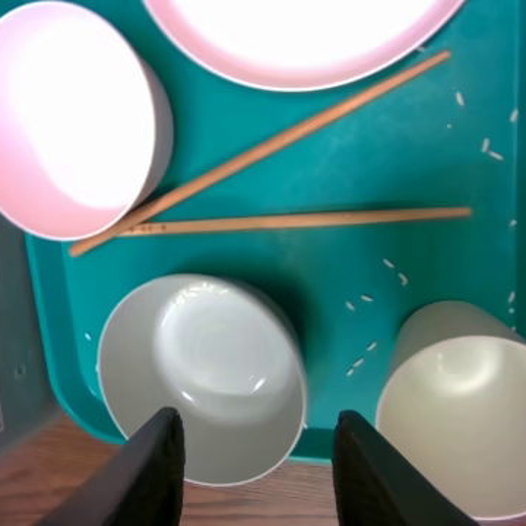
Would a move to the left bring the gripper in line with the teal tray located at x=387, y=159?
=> No.
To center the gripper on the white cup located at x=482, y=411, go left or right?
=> right
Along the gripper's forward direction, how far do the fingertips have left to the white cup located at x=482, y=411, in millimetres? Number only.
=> 109
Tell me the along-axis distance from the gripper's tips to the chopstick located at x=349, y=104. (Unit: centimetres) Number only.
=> 18.3
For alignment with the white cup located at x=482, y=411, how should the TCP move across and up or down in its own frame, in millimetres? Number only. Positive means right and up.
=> +111, -92
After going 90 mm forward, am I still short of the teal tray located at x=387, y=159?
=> Yes.
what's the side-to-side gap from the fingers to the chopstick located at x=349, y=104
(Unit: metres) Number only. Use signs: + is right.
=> +0.047
